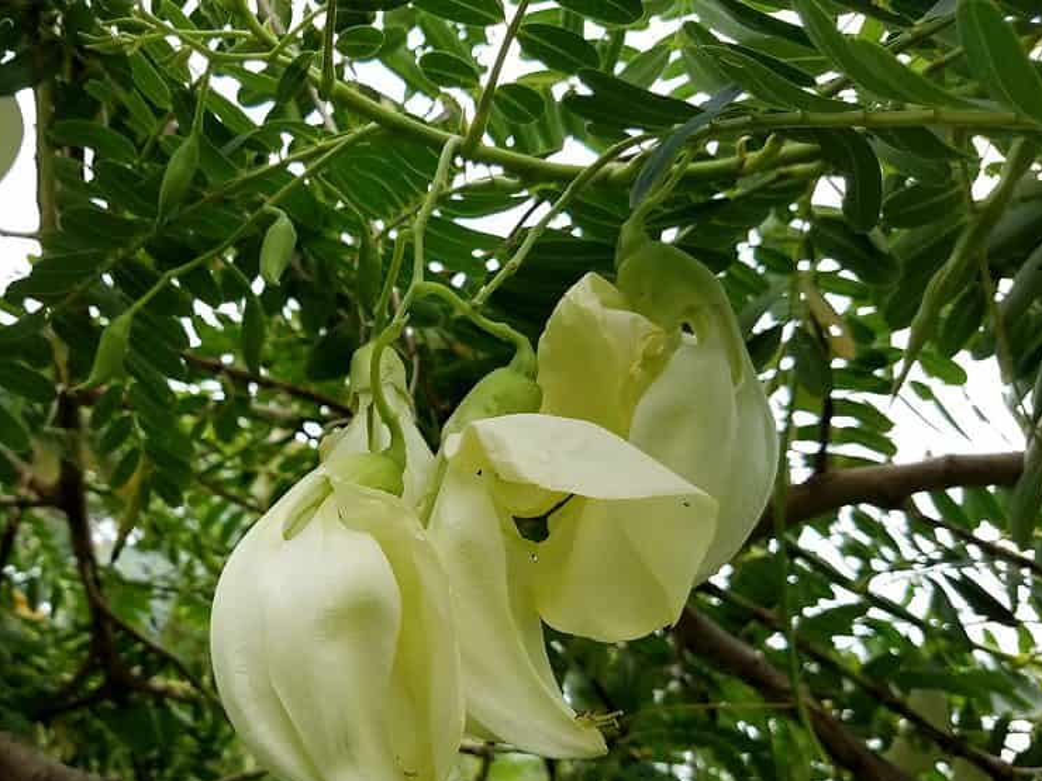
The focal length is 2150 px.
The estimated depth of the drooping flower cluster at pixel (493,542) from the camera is 46.1 centimeters.
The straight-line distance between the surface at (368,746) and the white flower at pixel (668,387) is 10.8 centimeters.
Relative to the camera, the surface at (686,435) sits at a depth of 47.2 centimeters.
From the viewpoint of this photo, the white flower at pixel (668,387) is 47.8 centimeters away.
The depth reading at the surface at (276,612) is 44.4 centimeters.
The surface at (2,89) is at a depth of 58.4 centimeters.
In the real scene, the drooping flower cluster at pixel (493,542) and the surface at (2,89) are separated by 21.6 centimeters, point to point.
